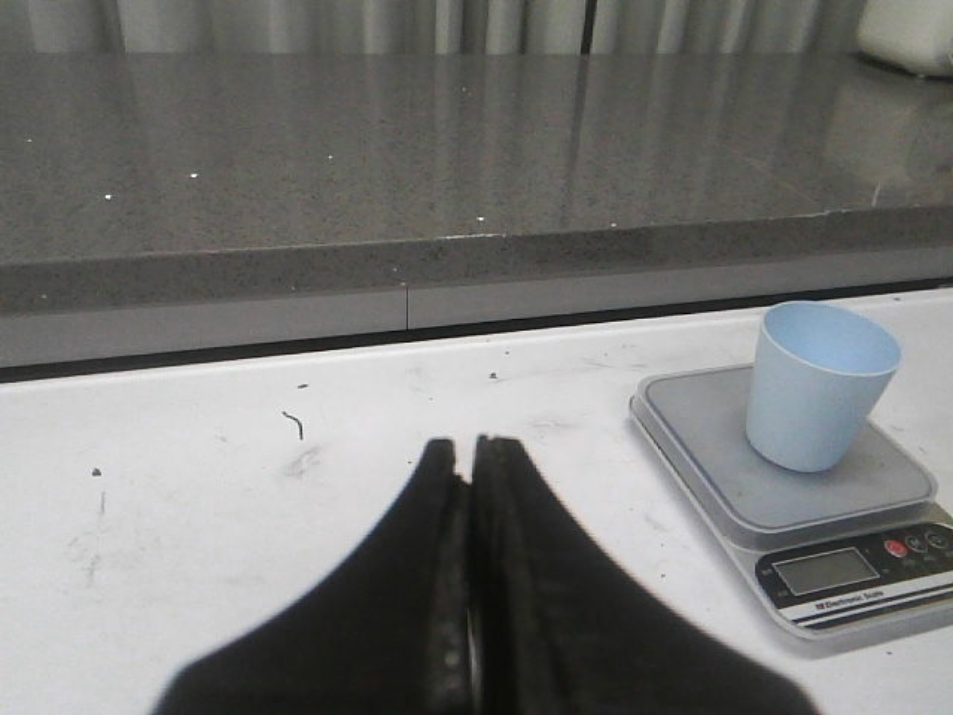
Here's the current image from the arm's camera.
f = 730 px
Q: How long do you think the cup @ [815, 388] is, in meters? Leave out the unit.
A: 0.101
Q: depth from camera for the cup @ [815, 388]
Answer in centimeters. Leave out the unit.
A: 39.8
